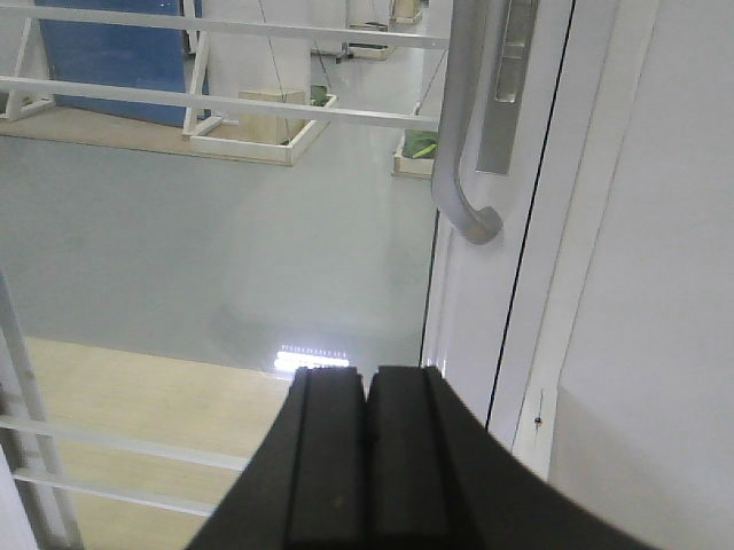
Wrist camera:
Q: Is it more than 25 cm from the camera to the surface at [705, 403]? Answer in JSON.
A: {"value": true}
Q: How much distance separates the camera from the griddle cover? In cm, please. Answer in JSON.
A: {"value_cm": null}
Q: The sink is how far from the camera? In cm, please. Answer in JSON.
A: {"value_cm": null}
